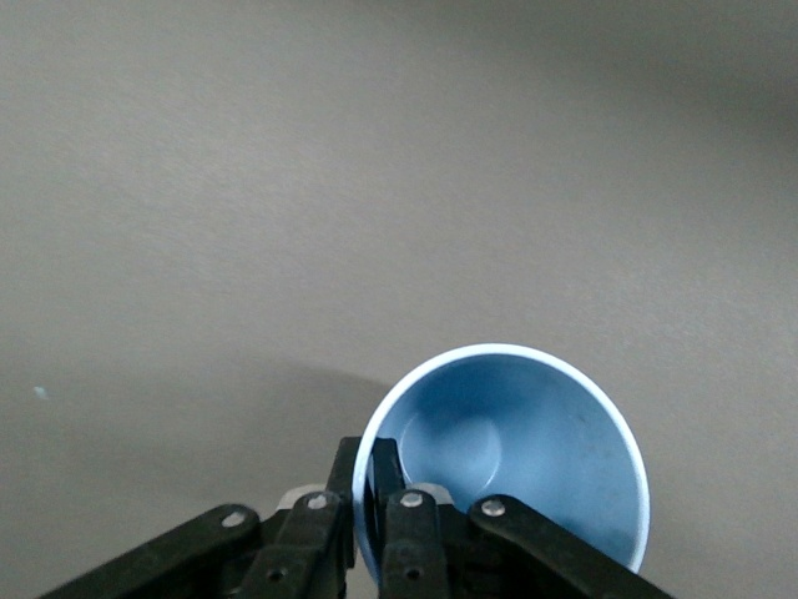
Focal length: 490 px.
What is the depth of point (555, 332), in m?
0.276
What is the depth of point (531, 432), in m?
0.188
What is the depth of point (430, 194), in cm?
28.2
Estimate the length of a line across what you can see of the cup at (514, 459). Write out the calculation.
Physical size ≈ 8.8 cm
Opposite edges: (356, 464), (641, 456)
Size in the image = √((641 − 356)² + (464 − 456)²) = 285 px
